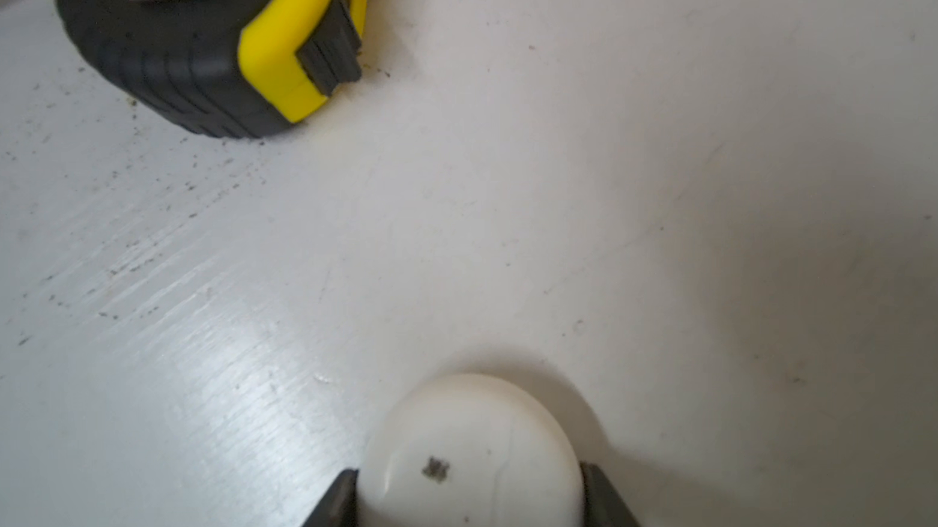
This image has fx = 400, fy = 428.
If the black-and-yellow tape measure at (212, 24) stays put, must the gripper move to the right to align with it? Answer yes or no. No.
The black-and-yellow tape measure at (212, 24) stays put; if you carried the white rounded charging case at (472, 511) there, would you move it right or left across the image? left
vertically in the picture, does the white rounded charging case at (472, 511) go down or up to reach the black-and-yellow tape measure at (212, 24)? up
